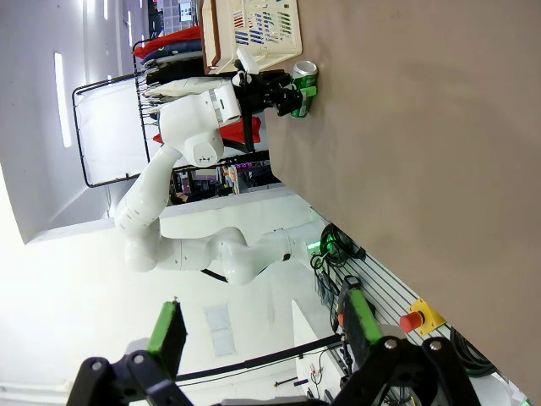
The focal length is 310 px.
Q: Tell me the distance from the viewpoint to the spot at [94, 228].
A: 6 feet
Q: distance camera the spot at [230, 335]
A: 8 feet
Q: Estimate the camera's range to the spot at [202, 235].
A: 7 feet
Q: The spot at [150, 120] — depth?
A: 8 feet
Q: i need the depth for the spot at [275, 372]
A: 8 feet
